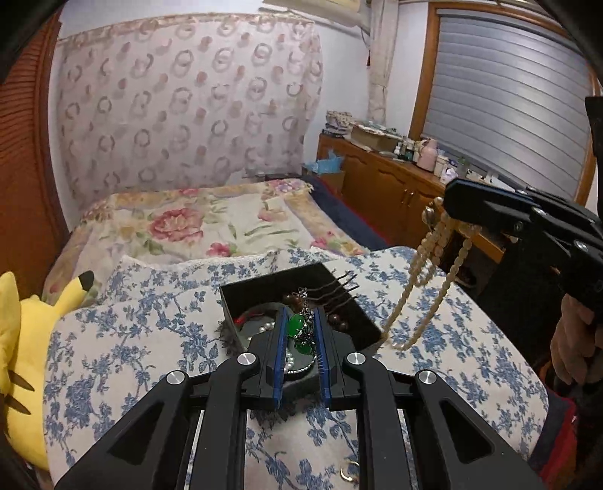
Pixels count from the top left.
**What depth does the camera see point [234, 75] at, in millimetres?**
1377 mm

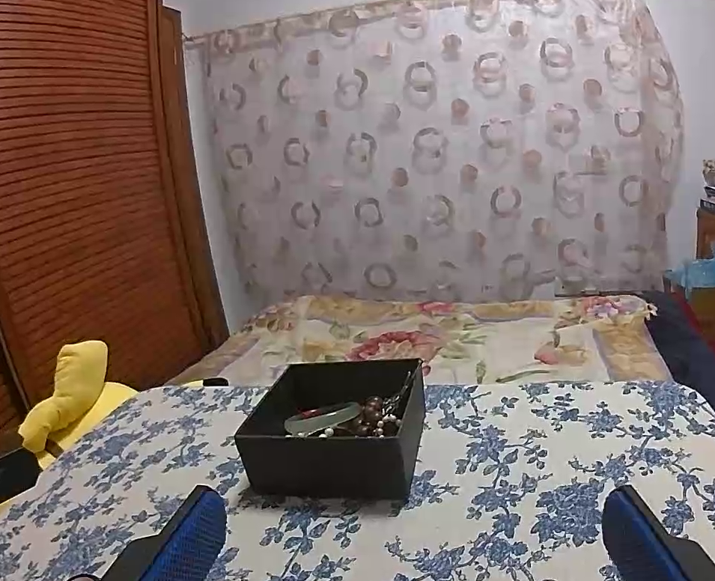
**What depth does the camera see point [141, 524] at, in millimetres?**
318 mm

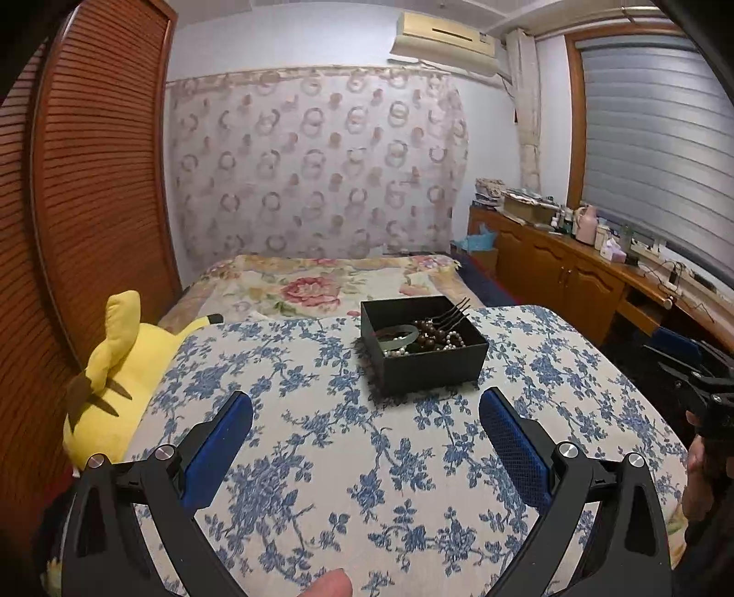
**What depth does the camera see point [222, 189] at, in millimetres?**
1764 mm

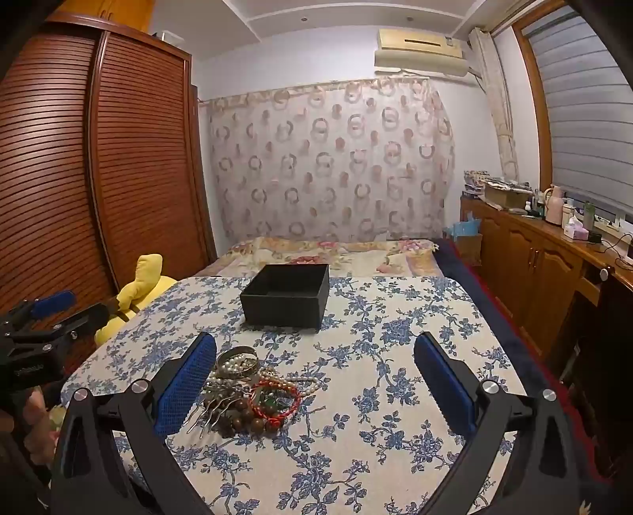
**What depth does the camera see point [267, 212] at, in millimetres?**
2306 mm

